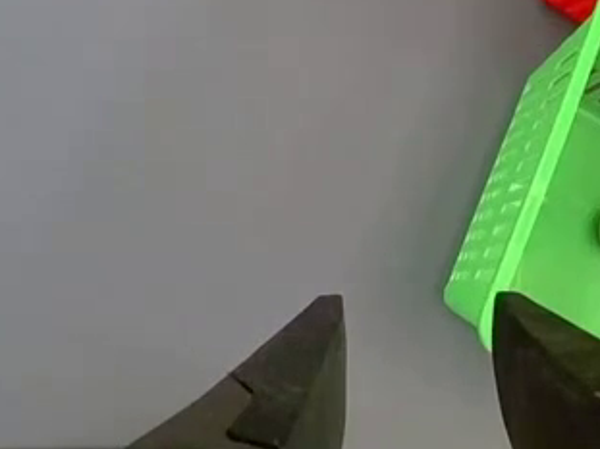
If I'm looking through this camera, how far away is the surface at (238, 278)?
7.7 in
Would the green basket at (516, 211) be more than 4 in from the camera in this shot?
yep
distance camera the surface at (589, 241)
8.7 in
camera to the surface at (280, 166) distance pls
7.9 in
